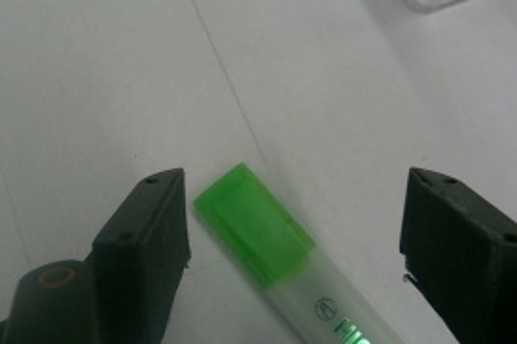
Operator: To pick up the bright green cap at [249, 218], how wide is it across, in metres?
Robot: 0.023 metres
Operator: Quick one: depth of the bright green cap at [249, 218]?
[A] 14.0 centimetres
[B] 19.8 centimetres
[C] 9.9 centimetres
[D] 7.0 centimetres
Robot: A
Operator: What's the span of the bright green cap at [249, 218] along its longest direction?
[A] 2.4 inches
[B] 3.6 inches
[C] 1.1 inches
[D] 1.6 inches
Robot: D
